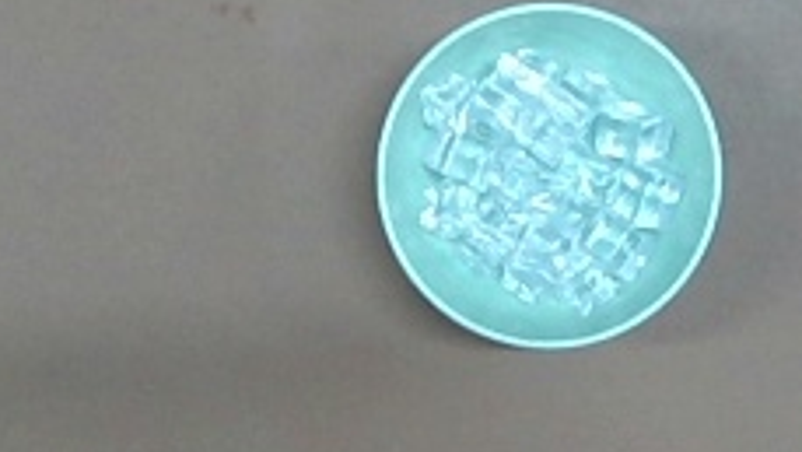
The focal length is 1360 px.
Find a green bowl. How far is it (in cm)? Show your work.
Pixel: (551, 180)
Opposite edges: (376, 176), (723, 176)
Span in pixels = 723 − 376 = 347 px
Physical span ≈ 13.8 cm
Depth = focal length × physical span / span in pixels = 1360 × 13.8 / 347 = 54.1 cm
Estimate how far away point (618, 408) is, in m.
0.59
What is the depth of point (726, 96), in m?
0.57
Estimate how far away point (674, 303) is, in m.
0.58
